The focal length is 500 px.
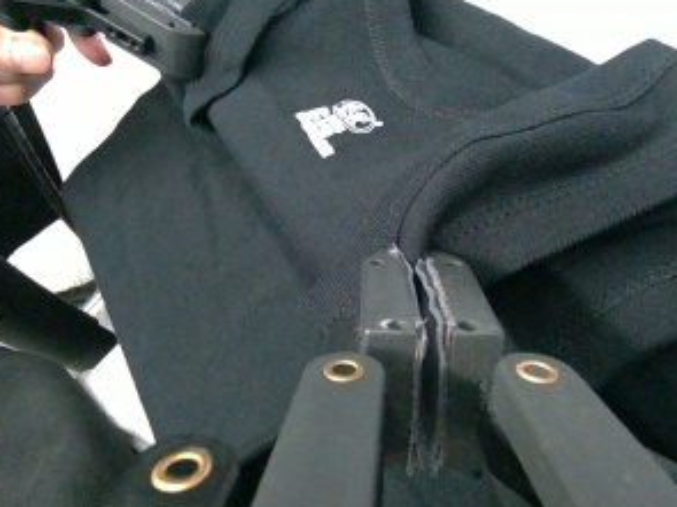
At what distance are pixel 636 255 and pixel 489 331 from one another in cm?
4.9

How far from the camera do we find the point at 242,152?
0.624 ft

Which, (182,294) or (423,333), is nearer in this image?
(423,333)

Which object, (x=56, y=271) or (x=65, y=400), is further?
(x=56, y=271)

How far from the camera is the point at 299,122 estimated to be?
18.1 cm

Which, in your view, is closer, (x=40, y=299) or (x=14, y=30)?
(x=14, y=30)

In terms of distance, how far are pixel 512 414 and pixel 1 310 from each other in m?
0.480

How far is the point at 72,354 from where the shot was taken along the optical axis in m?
0.480

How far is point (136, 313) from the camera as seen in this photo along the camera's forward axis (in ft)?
0.761

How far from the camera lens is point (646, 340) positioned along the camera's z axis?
9.3cm

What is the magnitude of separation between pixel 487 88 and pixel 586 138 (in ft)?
0.231

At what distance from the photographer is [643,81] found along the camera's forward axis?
0.108 meters

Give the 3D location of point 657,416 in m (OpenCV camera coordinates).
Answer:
(0.066, 0.034, 0.101)

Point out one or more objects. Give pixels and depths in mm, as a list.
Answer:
- T-shirt [607, 150]: 105 mm

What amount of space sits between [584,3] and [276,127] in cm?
11.9

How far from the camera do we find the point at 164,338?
21.6 cm

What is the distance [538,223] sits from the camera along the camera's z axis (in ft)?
0.343

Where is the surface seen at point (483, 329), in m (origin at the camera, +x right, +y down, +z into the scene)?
(0.022, 0.012, 0.076)
